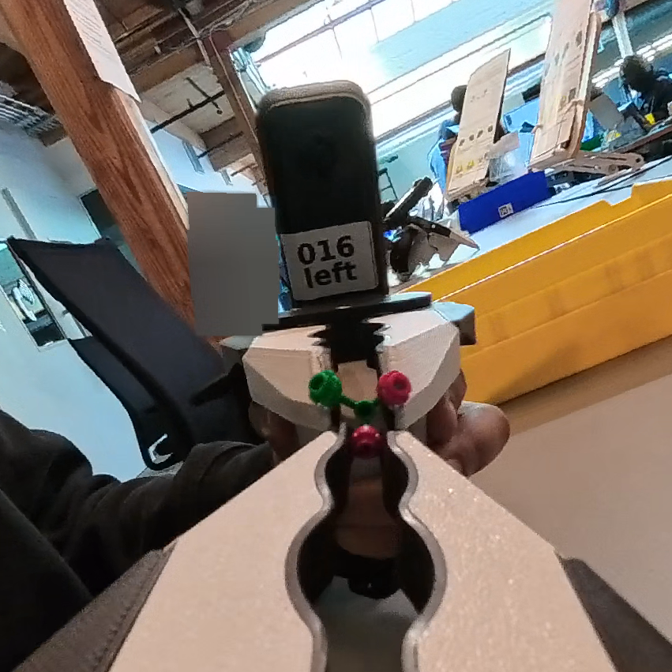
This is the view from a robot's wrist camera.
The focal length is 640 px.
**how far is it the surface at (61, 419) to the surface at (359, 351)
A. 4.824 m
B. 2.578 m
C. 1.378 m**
A

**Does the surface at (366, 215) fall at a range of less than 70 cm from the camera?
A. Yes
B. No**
A

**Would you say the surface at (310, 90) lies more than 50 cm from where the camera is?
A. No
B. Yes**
A

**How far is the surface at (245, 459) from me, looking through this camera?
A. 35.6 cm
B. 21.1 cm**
A

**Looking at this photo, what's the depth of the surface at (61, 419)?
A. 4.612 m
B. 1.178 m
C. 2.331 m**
A

